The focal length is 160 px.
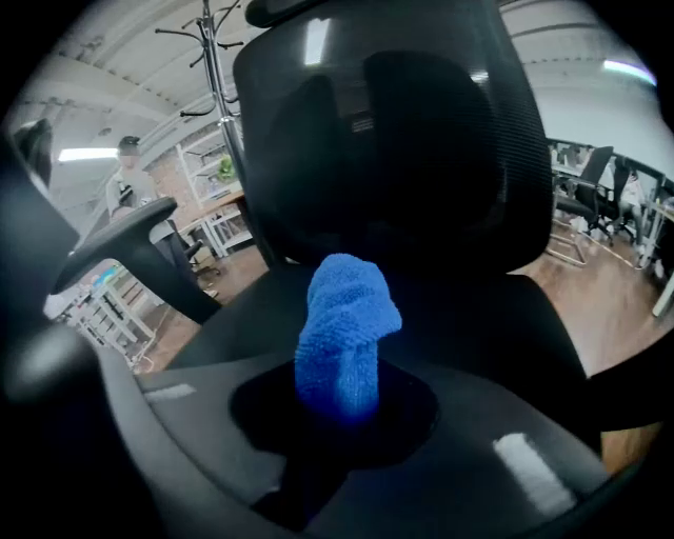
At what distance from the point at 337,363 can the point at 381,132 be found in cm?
20.6

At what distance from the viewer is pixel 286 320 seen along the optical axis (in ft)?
0.676

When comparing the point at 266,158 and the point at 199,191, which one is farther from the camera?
the point at 199,191

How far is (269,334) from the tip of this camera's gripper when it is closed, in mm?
122

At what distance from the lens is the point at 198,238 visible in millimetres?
2062

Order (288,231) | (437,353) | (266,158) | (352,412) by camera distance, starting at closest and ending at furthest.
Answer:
(352,412), (437,353), (266,158), (288,231)

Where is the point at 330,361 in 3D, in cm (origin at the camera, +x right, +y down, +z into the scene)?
(-0.4, 4.1, 6.4)

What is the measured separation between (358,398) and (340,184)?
210 mm

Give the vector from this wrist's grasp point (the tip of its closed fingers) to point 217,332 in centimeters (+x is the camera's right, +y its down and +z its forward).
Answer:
(-17.8, 4.5, 9.1)

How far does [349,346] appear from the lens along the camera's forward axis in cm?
6.4

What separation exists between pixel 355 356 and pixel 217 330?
0.802 feet

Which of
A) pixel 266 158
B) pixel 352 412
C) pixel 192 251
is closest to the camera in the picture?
pixel 352 412

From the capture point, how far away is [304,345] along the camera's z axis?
69 mm

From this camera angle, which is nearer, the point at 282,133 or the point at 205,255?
the point at 282,133

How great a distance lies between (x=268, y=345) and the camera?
0.571 feet

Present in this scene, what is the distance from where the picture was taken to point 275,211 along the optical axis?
0.816 ft

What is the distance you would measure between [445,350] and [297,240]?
0.270 meters

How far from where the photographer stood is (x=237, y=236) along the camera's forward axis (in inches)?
96.17

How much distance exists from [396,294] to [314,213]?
6.59 inches

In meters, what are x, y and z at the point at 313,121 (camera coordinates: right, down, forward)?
(-0.032, -0.180, 0.154)

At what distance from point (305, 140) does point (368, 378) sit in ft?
0.790

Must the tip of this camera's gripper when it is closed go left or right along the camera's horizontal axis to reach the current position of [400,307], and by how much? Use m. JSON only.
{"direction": "right", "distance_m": 0.085}

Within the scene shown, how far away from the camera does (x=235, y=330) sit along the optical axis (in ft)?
0.654

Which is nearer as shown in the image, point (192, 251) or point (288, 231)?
point (288, 231)

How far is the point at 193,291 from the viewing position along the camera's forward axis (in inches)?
8.75

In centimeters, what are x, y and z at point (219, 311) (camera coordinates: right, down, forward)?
(-21.1, 7.7, 23.7)

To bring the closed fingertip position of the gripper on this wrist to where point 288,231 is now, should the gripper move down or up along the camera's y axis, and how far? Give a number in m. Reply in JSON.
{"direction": "up", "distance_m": 0.118}
